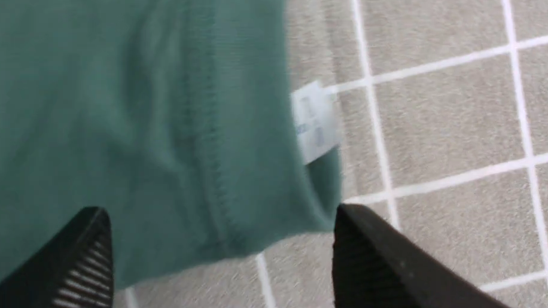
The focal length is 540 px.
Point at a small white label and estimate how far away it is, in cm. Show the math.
Pixel: (314, 122)
Edges: (311, 82), (323, 155)
Span in pixels = √((323 − 311)² + (155 − 82)²) = 74 px
True span ≈ 2.5 cm
Distance = focal length × true span ÷ span in pixels = 540 × 2.5 ÷ 74 = 18.2 cm
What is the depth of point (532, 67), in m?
0.184
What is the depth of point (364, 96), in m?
0.186
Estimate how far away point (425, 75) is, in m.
0.185
